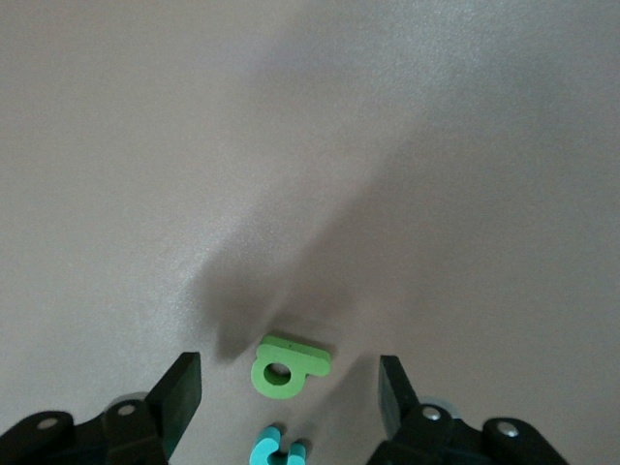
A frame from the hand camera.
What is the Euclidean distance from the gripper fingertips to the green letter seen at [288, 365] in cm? Distance from the fingertips to the green letter seen at [288, 365]: 0.7 centimetres.
